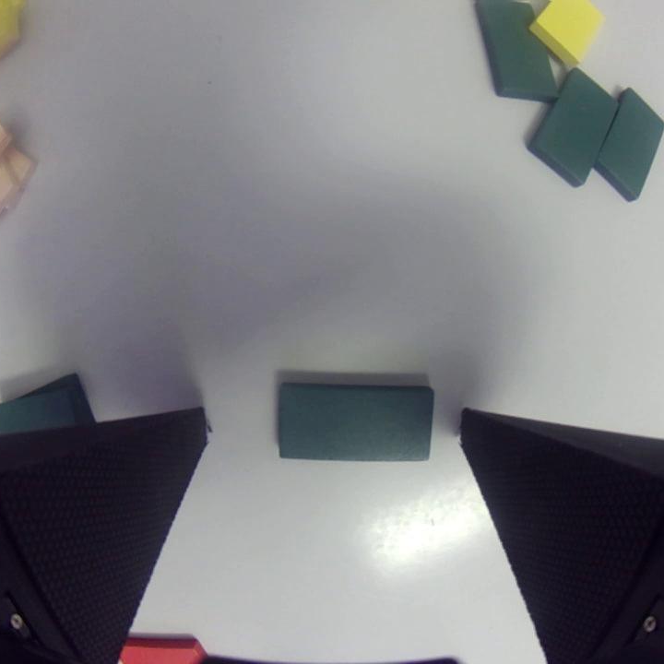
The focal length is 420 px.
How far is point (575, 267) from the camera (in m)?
0.12
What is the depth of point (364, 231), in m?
0.12
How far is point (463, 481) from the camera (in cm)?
11.8
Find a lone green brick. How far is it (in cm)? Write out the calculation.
Position in the image: (355, 421)
Opposite edges: (277, 420), (431, 424)
Apparent size = sqrt((431 - 277)**2 + (424 - 420)**2) = 154 px
True size ~ 4.3 cm
Depth = focal length * true size / apparent size = 420 * 4.3 / 154 = 11.7 cm
